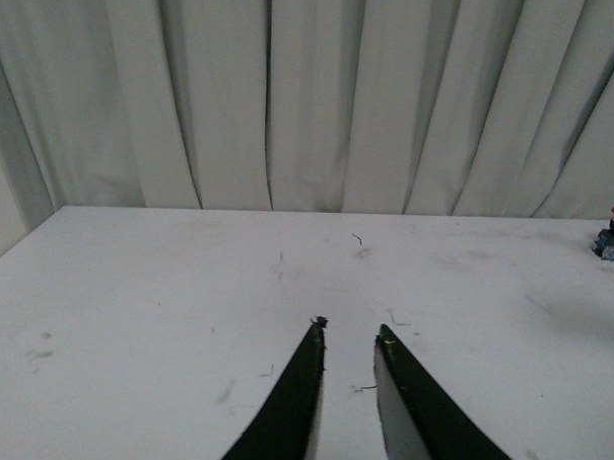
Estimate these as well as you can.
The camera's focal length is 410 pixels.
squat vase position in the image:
not found
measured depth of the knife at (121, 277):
no knife visible
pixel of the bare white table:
(135, 323)
